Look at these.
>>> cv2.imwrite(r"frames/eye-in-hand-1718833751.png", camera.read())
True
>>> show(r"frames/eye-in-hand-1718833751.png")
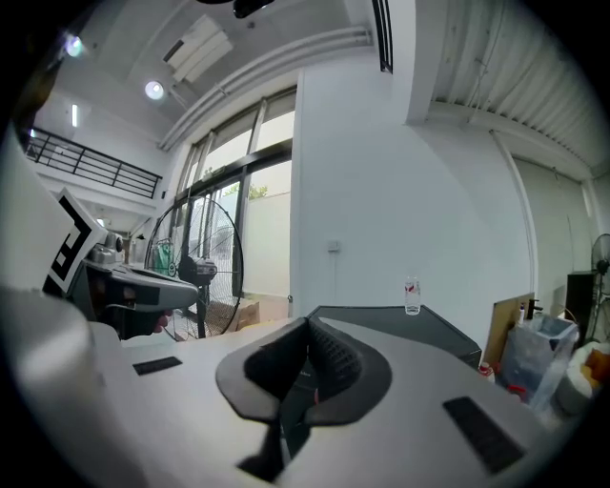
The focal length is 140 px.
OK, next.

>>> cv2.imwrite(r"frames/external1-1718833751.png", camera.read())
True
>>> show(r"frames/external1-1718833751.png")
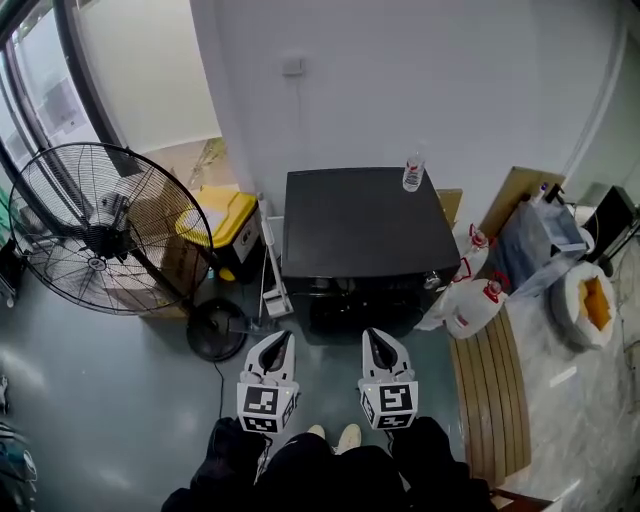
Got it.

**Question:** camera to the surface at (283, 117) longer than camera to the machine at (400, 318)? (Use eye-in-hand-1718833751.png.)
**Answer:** Yes

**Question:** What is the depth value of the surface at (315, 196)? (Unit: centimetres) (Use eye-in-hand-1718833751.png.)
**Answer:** 128.1 cm

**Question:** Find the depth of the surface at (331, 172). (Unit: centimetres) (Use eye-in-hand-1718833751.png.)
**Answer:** 125.9 cm

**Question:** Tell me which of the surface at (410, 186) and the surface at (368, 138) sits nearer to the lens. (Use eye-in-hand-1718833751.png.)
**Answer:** The surface at (410, 186)

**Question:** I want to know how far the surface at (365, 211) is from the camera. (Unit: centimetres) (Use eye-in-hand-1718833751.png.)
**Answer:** 110.7 cm

